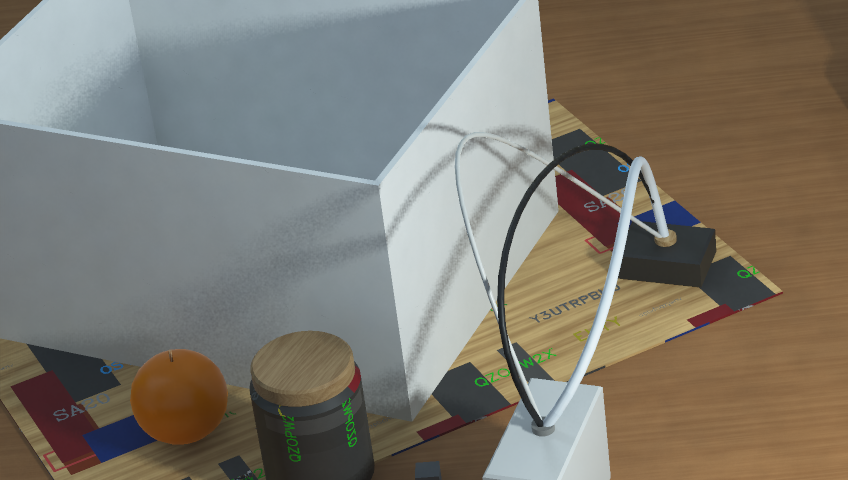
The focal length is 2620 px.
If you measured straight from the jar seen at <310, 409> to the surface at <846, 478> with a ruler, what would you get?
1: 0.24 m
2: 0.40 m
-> 2: 0.40 m
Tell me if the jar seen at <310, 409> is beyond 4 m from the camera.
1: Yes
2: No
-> 2: No
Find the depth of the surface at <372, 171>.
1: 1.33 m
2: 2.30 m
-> 2: 2.30 m
